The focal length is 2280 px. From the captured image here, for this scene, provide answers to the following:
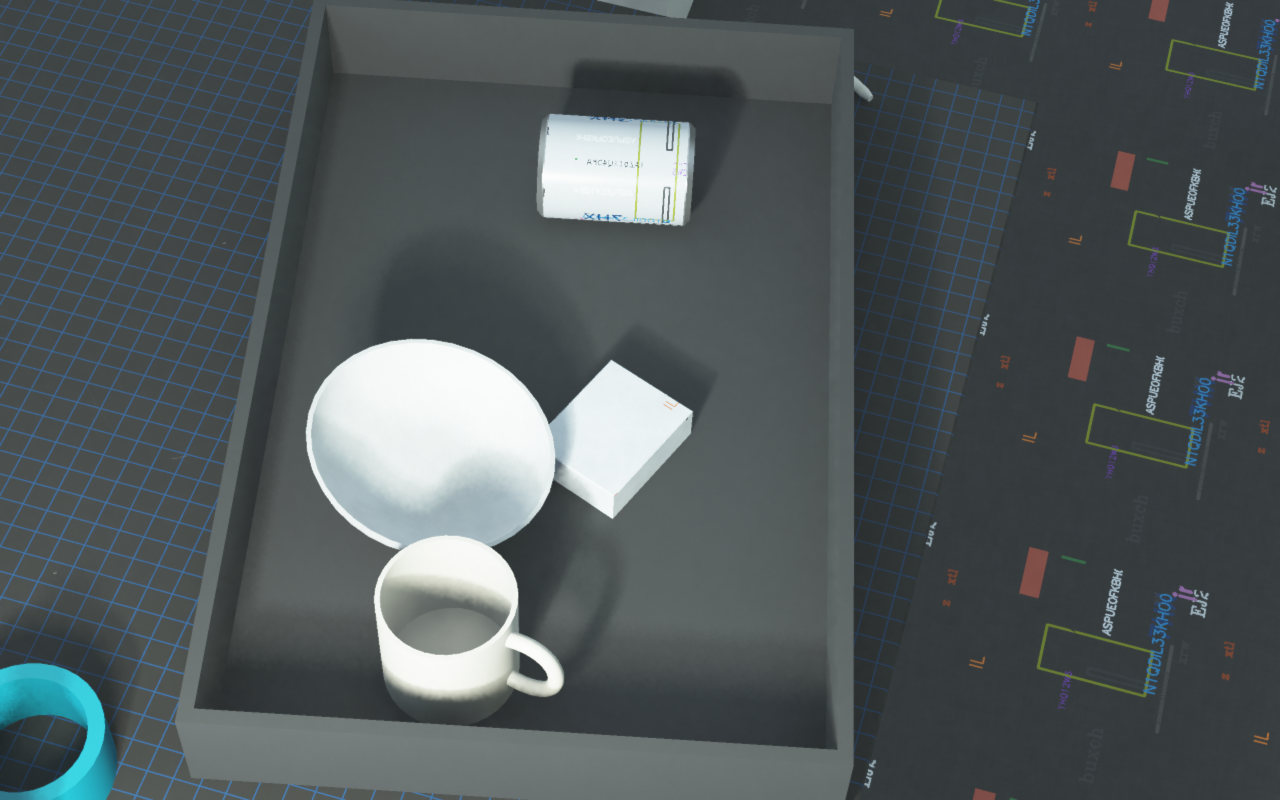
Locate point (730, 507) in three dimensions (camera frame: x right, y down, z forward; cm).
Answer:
(6.1, 7.2, 152.5)

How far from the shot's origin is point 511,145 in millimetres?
1704

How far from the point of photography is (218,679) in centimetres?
142.1

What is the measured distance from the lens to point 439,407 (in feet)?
4.982

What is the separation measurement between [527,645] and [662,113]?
51.6 centimetres

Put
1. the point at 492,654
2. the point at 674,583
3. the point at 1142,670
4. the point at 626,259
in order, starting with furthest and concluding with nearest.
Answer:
the point at 1142,670
the point at 626,259
the point at 674,583
the point at 492,654

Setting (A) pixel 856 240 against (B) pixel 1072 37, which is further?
(B) pixel 1072 37

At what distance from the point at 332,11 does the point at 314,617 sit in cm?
48.1

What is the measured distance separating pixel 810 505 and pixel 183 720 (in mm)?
442

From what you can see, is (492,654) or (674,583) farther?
(674,583)

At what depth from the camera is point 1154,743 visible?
8.090 ft

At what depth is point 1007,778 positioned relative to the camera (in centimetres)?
243.6

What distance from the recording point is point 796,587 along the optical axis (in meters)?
1.491

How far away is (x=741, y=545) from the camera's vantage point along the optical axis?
4.949ft

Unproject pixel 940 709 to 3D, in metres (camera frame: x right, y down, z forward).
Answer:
(0.327, 0.337, 2.481)

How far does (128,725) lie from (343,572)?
168mm

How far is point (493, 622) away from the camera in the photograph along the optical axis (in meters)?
1.464
